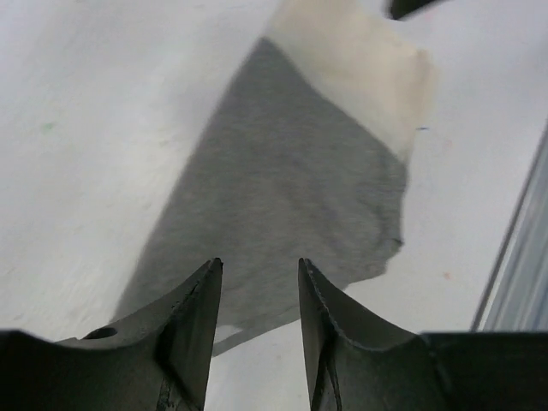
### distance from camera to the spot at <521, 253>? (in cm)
32.0 centimeters

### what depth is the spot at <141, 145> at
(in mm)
220 millimeters

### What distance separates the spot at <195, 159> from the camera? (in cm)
22.8 centimeters

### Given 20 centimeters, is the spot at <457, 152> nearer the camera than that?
No

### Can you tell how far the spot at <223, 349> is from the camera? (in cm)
23.3 centimeters

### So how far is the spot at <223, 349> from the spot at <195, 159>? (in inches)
5.3 inches

